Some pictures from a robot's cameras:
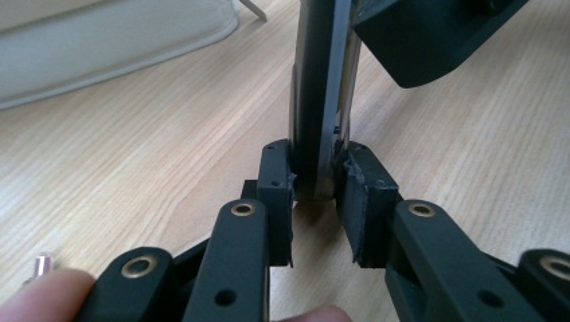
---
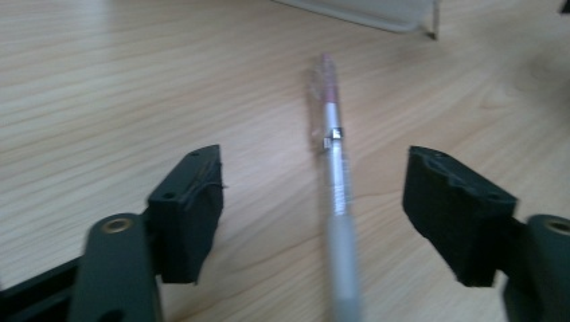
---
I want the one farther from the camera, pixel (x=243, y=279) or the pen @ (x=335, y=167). The pen @ (x=335, y=167)
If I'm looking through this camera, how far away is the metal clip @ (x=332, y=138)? 5.7 inches
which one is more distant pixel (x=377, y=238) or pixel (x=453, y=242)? Pixel (x=377, y=238)
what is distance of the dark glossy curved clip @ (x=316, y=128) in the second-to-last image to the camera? 3.2 inches
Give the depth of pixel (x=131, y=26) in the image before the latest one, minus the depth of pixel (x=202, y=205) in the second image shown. 3.4 inches
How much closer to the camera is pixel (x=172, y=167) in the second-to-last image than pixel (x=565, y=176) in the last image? 1.6 inches
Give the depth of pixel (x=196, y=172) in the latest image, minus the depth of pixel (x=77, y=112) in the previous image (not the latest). -3.8 inches
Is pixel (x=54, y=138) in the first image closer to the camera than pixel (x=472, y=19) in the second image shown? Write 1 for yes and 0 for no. 1
